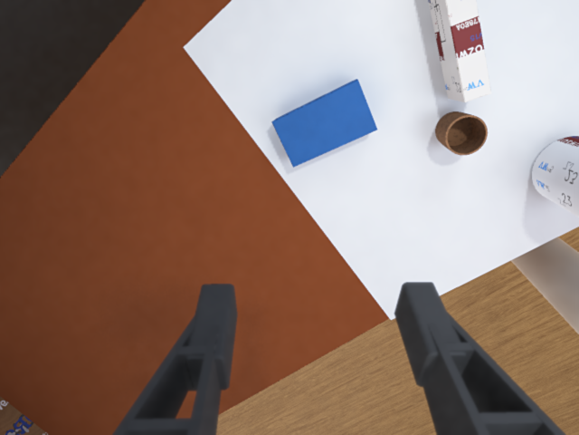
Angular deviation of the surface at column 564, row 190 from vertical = 0 degrees
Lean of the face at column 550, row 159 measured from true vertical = 0 degrees
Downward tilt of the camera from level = 67 degrees
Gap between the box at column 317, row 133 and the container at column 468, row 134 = 6.8 centimetres
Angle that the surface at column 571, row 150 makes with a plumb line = 0 degrees
